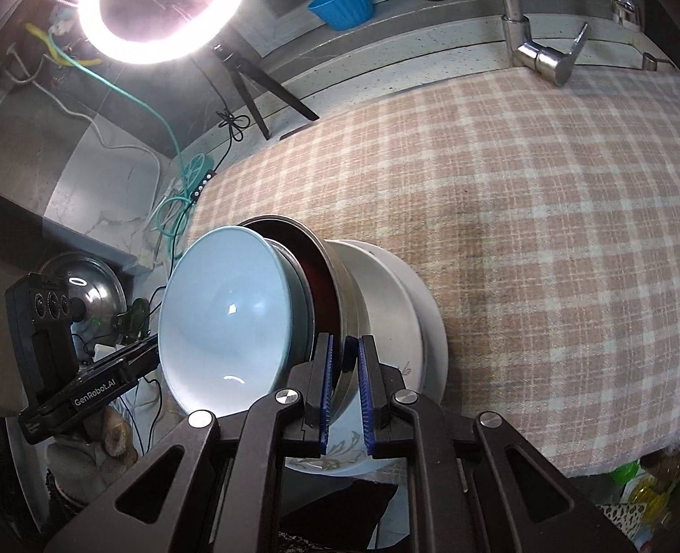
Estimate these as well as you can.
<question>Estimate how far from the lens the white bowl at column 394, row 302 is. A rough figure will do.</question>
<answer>0.18 m</answer>
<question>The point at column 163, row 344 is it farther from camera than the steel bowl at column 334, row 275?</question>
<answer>yep</answer>
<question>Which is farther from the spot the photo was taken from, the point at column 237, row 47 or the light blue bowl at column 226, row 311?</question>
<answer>the point at column 237, row 47</answer>
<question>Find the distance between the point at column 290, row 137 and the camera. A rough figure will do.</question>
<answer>0.38 m</answer>
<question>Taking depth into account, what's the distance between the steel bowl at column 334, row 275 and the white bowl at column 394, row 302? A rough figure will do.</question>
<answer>0.06 m</answer>
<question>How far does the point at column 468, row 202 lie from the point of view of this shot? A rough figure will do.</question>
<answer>0.22 m</answer>
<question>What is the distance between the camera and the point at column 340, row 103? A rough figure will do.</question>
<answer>0.40 m</answer>
